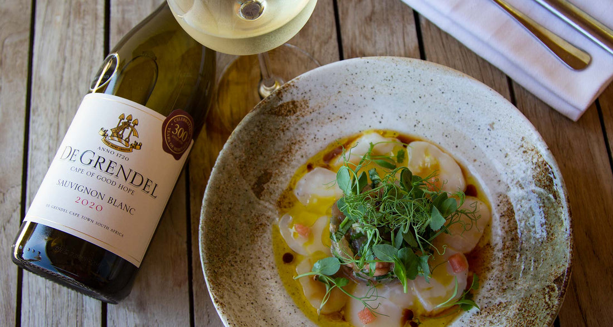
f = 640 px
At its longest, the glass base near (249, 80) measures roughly 9 centimetres.
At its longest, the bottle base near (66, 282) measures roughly 8 centimetres.
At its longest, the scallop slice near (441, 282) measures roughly 5 centimetres.
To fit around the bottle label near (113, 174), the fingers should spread 10 centimetres.
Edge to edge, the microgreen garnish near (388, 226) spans 11 centimetres.
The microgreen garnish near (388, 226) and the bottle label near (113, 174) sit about 18 centimetres from each other.
